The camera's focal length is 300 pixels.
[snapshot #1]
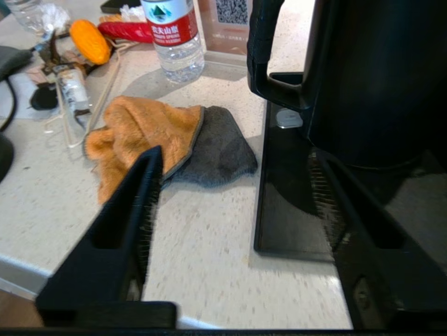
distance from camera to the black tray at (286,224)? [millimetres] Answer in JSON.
{"result_mm": 286}
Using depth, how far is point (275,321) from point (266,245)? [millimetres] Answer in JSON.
{"result_mm": 61}
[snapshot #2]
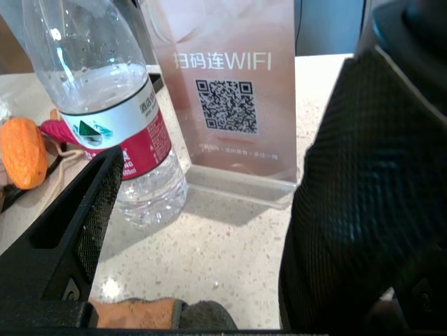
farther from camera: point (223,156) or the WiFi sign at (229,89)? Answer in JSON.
{"result": "point (223,156)"}
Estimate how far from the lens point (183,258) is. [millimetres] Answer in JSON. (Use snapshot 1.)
{"result_mm": 281}
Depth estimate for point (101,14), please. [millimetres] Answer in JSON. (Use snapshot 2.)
{"result_mm": 164}
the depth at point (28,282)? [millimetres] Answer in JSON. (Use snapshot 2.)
{"result_mm": 66}
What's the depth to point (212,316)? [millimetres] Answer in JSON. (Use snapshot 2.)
{"result_mm": 184}
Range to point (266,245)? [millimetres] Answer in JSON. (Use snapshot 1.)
{"result_mm": 272}
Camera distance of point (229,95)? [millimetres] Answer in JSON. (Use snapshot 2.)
{"result_mm": 224}
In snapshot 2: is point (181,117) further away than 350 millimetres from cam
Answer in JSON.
{"result": false}
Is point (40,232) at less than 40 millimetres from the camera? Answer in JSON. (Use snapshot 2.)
{"result": false}
